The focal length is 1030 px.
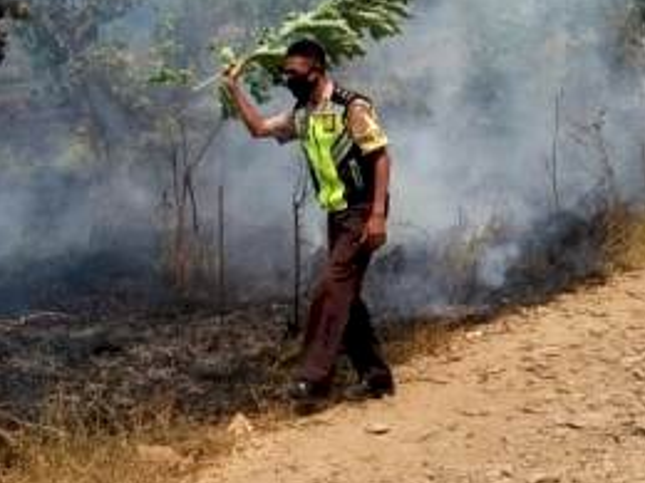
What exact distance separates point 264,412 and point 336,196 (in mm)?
1159

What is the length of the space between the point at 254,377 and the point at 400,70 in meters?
10.8

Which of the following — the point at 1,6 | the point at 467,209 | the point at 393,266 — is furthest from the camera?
the point at 467,209

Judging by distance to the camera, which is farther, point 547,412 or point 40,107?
point 40,107

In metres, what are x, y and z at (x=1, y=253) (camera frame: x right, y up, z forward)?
(-3.68, -0.14, 11.94)

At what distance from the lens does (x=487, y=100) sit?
14.4m

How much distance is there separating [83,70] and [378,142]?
61.1ft

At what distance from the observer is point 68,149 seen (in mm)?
20556

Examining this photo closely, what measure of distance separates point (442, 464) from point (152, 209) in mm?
8616

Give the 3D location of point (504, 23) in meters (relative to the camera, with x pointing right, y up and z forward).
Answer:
(2.70, 3.24, 15.13)

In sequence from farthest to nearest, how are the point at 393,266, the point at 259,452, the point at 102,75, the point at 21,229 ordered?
1. the point at 102,75
2. the point at 21,229
3. the point at 393,266
4. the point at 259,452

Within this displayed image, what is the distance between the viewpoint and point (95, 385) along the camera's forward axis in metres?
6.16

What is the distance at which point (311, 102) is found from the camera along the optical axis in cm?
515

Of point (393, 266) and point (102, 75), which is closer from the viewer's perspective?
point (393, 266)

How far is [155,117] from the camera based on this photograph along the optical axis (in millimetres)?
21129

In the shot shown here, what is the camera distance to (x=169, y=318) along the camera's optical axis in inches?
323

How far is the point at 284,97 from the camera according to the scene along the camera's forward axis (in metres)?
14.7

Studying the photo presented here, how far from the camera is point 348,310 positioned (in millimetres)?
5133

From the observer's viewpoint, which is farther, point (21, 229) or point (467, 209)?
point (21, 229)

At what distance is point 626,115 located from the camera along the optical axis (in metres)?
13.1

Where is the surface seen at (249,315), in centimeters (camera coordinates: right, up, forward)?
(-54, -55, 766)

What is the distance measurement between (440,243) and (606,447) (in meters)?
4.62

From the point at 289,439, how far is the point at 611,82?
9.97 meters
